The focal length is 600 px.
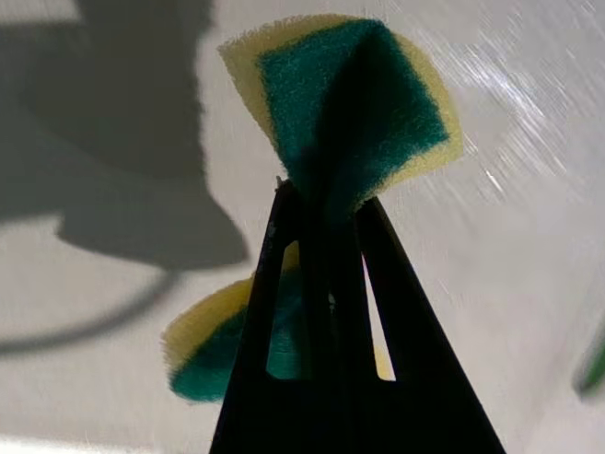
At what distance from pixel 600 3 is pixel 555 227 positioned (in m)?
0.08

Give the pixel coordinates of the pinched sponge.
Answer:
(344, 111)

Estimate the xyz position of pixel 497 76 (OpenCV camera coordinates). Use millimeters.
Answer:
(67, -52, 209)

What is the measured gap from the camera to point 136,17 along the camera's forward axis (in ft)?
0.56

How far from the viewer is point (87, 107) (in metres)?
0.18

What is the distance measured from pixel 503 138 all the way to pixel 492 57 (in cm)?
2.9

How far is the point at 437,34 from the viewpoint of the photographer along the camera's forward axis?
0.20 metres

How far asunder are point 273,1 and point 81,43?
5.8 cm

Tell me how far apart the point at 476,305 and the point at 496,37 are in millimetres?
102

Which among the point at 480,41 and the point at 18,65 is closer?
the point at 18,65

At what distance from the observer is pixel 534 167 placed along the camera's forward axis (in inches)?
8.89

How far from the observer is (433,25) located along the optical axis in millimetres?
196

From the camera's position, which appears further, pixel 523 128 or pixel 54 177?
pixel 523 128

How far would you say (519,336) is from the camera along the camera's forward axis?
0.25 m

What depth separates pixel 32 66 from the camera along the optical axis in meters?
0.17

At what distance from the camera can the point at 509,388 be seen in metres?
0.26

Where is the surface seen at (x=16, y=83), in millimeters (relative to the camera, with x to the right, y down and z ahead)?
(-83, -42, 169)
